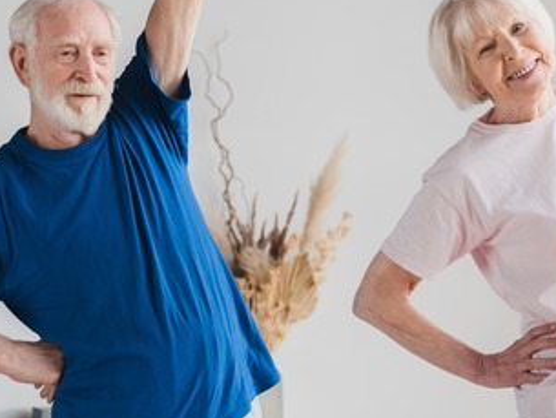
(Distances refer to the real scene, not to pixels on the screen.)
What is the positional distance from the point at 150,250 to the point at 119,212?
0.25 ft

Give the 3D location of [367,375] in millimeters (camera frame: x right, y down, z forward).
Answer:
(253, 470, 4100)

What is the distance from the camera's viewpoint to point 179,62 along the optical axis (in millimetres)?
2374

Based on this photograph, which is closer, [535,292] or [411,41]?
[535,292]

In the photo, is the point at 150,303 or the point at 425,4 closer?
the point at 150,303

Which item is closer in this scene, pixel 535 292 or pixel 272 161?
pixel 535 292

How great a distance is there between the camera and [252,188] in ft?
13.3

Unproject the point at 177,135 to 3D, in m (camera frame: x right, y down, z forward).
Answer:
(-0.16, -0.12, 2.39)

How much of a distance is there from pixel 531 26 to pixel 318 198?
1.71 meters

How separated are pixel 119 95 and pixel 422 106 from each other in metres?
1.93

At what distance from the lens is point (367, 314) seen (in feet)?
7.68

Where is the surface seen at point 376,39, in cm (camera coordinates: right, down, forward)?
(28, -49, 416)

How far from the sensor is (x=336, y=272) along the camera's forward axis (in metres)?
4.10

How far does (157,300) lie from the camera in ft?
7.26

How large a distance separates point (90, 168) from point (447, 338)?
2.05ft

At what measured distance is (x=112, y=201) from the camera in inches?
88.2

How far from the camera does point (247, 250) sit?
12.3 feet

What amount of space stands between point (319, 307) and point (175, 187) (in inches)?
71.6

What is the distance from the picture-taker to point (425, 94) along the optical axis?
13.7ft

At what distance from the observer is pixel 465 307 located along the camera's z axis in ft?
13.7

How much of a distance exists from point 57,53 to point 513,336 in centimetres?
223
